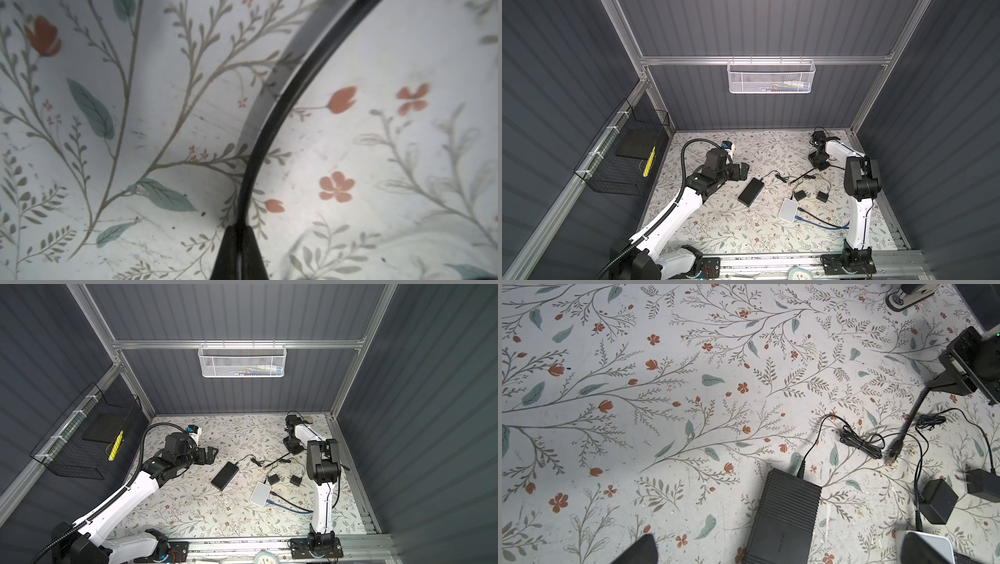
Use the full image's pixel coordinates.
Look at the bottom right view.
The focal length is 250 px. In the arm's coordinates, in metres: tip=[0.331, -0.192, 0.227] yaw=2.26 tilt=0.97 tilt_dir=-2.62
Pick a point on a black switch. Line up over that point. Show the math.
Black switch: at (784, 521)
Going straight down, the gripper lands at: (730, 547)
Offset right in the image ≈ 0.058 m
Offset up in the image ≈ 0.025 m
Image right, in the arm's axes = (cos(yaw), sin(yaw)) = (cos(2.26), sin(2.26)) = (-0.636, 0.772)
Image up, in the arm's axes = (-sin(yaw), cos(yaw)) = (-0.772, -0.636)
Move = offset right × image right + offset up × image up = 0.058 × (-0.636, 0.772) + 0.025 × (-0.772, -0.636) = (-0.056, 0.029) m
Goal = tip + move = (0.331, -0.192) + (-0.056, 0.029) = (0.275, -0.163) m
Length of the move = √((-0.056)² + 0.029²) = 0.063 m
Lined up already (within 0.02 m)? 0.063 ≥ 0.02, so no
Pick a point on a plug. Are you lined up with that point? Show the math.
Plug: at (893, 453)
Going straight down, the gripper lands at: (730, 547)
Offset right in the image ≈ 0.239 m
Offset up in the image ≈ 0.119 m
Image right, in the arm's axes = (cos(yaw), sin(yaw)) = (cos(2.26), sin(2.26)) = (-0.636, 0.772)
Image up, in the arm's axes = (-sin(yaw), cos(yaw)) = (-0.772, -0.636)
Move = offset right × image right + offset up × image up = 0.239 × (-0.636, 0.772) + 0.119 × (-0.772, -0.636) = (-0.244, 0.109) m
Goal = tip + move = (0.331, -0.192) + (-0.244, 0.109) = (0.087, -0.083) m
Length of the move = √((-0.244)² + 0.109²) = 0.267 m
Lined up (within 0.02 m)? 0.267 ≥ 0.02, so no
